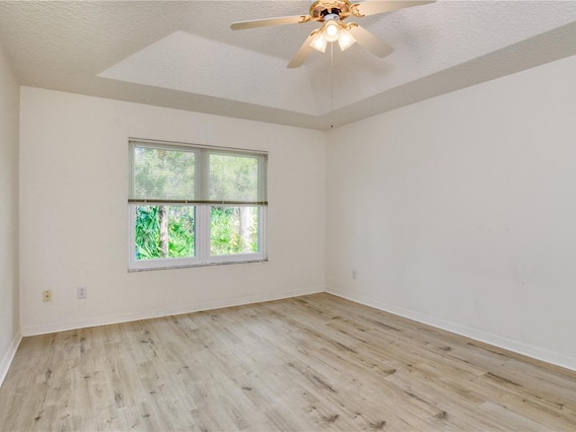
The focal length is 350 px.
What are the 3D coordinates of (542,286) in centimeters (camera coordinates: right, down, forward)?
(209, 58, 279)

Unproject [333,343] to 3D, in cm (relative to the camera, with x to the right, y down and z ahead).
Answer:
(42, 117, 317)

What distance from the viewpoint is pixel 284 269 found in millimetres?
4824

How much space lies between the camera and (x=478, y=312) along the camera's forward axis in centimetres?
323

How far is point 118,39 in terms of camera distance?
2.65 meters

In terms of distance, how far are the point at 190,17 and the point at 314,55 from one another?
1364mm

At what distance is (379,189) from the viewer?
14.0 feet

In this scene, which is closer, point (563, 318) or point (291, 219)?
point (563, 318)

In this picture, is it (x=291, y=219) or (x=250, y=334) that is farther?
(x=291, y=219)

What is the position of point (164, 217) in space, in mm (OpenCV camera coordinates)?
(-1430, 18, 4072)

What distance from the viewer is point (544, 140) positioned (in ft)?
9.08

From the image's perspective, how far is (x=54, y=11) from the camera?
2.23m

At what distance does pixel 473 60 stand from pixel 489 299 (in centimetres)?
210

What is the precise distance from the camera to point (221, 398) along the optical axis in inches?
89.3

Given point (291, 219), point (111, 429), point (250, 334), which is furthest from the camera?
point (291, 219)

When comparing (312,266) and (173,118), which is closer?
(173,118)

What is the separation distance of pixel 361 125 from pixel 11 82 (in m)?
3.64

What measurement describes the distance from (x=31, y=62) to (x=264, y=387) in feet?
10.3

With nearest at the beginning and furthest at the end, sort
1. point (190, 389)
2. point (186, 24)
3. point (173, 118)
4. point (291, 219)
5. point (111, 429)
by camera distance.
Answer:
1. point (111, 429)
2. point (190, 389)
3. point (186, 24)
4. point (173, 118)
5. point (291, 219)

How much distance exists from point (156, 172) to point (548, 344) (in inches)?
161

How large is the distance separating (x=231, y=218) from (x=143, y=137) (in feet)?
4.60

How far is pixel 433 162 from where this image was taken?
3633 mm

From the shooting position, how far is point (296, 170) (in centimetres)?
491
